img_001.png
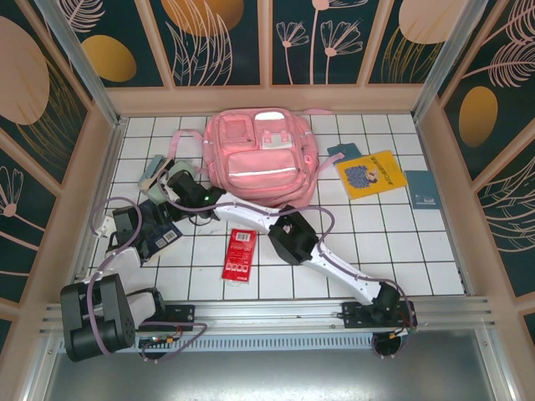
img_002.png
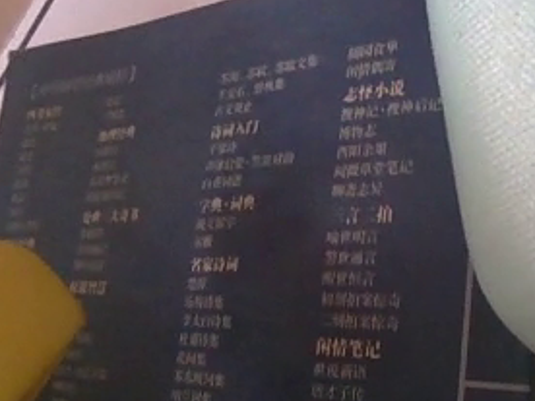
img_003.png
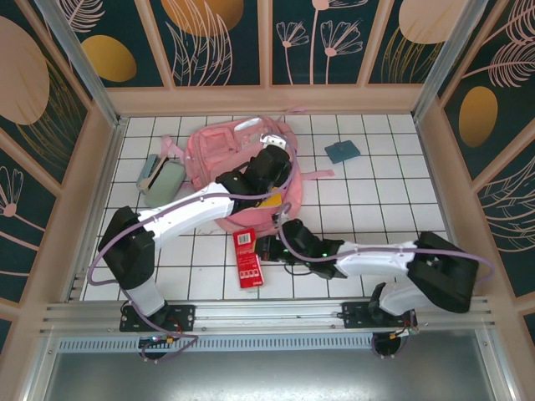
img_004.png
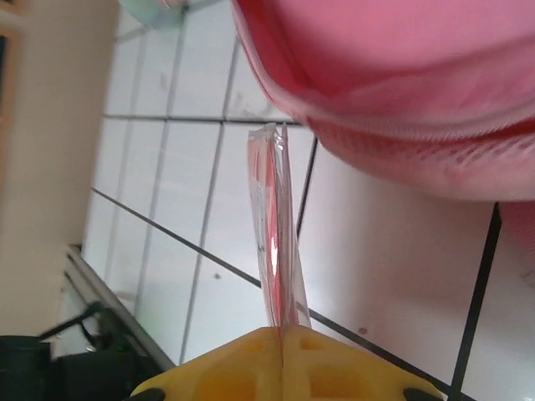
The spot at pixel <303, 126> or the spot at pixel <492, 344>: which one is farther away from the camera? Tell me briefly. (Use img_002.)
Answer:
I'd go with the spot at pixel <303, 126>.
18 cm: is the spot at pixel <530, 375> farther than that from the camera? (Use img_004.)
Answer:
No.
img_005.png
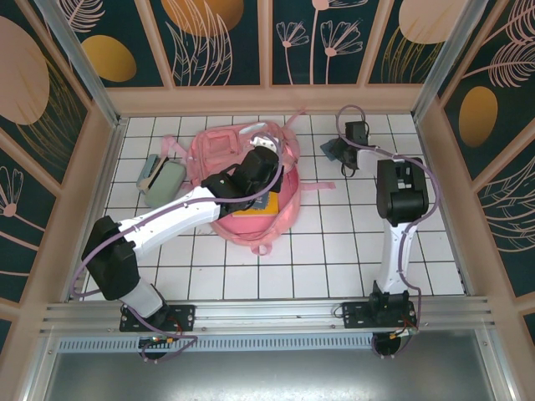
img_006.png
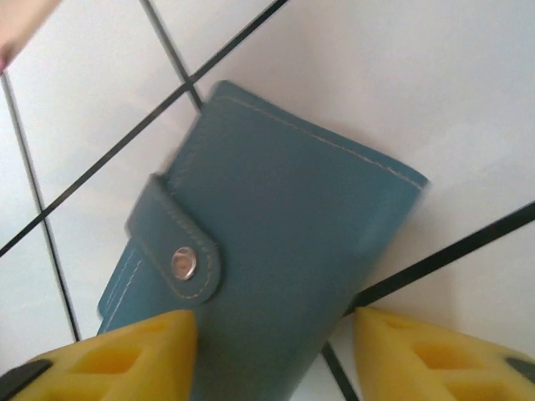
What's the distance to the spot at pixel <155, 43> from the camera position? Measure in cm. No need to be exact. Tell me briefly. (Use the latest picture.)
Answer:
14 cm.
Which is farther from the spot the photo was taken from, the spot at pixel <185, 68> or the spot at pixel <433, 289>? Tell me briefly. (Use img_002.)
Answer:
The spot at pixel <185, 68> is deeper.
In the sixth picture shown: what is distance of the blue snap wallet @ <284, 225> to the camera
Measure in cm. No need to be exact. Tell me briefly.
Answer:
Close to 9 cm.
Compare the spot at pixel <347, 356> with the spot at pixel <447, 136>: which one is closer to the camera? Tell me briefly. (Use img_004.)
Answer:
The spot at pixel <347, 356> is in front.
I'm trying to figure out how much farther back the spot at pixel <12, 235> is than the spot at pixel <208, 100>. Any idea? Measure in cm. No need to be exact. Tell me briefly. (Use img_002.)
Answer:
My estimate is 3 cm.
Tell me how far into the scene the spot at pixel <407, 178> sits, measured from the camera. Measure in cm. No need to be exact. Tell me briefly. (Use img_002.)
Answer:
Estimated at 11 cm.
